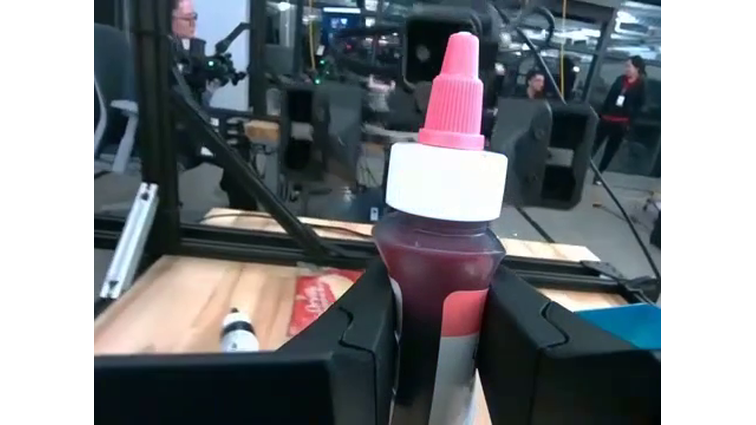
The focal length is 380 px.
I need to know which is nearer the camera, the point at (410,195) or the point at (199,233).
The point at (410,195).
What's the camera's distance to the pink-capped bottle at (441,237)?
79 mm.
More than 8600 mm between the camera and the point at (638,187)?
No.
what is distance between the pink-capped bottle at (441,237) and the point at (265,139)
1600 mm.
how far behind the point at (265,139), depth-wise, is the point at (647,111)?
2841 mm.
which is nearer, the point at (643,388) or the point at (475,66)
The point at (643,388).
